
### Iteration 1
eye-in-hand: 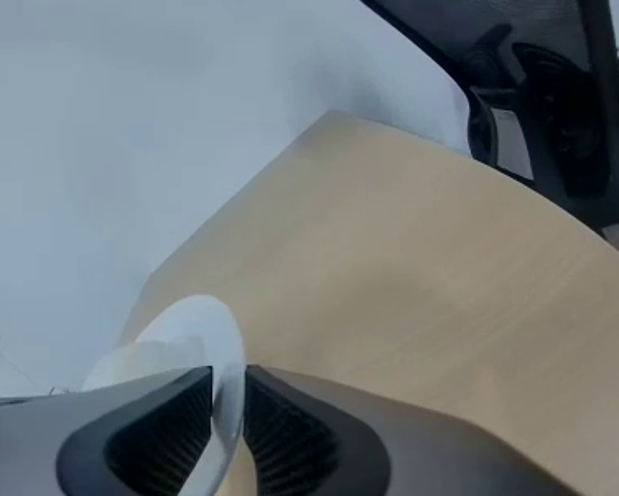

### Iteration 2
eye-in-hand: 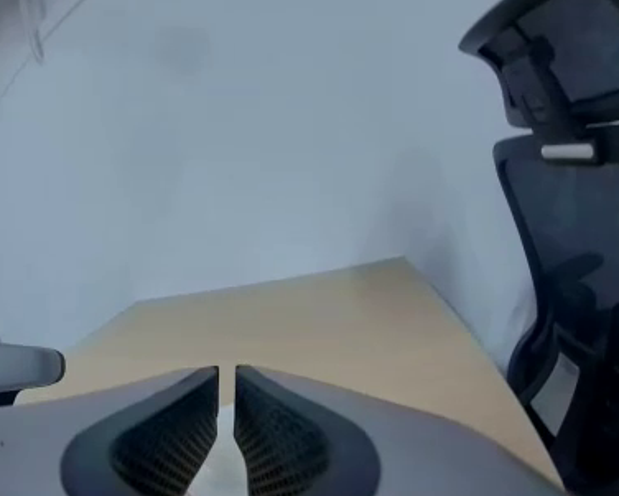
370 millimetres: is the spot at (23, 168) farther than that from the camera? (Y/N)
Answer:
Y
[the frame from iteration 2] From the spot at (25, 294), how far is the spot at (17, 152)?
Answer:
840 millimetres
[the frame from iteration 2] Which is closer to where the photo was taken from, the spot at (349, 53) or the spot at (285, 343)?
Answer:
The spot at (285, 343)
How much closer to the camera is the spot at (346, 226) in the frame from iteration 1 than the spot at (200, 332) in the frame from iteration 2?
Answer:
169 millimetres
